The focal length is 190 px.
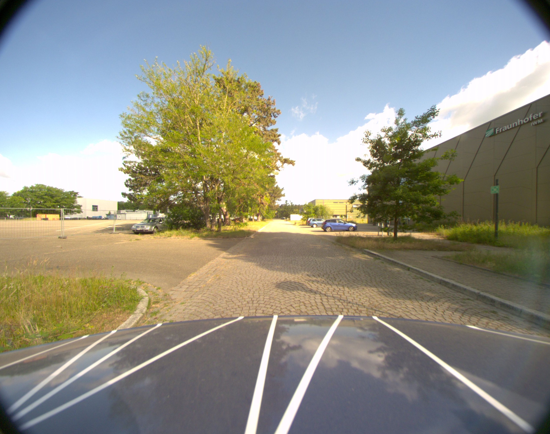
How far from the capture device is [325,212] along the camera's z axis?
78.5 m

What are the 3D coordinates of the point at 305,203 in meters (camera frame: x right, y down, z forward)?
(6.44, -3.50, 42.83)

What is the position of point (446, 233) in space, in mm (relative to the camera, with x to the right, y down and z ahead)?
(12658, 1088, 14363)

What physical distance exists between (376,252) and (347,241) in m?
3.11

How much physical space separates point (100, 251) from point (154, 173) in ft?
46.7

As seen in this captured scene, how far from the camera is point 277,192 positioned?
4649 centimetres

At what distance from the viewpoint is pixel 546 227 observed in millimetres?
13545

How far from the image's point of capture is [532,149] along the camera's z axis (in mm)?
14341

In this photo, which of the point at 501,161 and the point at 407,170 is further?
the point at 501,161

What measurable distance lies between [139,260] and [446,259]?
37.5ft

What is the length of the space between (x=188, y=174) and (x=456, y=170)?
26.1 m

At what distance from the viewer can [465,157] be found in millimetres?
19421

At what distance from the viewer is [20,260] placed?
7204 mm

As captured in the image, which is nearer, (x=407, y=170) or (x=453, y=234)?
(x=407, y=170)

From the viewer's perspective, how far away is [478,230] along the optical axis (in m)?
12.1

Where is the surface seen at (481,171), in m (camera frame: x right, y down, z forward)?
(19.10, -4.44, 17.93)

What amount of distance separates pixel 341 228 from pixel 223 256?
16.6m

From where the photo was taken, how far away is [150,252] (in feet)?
29.4

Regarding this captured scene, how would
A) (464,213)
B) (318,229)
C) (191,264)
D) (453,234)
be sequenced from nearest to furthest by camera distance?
(191,264), (453,234), (464,213), (318,229)

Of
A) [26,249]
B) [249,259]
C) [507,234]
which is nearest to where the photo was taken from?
[249,259]

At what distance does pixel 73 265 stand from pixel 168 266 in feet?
10.7

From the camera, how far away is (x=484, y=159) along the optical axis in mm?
17717

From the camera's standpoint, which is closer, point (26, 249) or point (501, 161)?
point (26, 249)
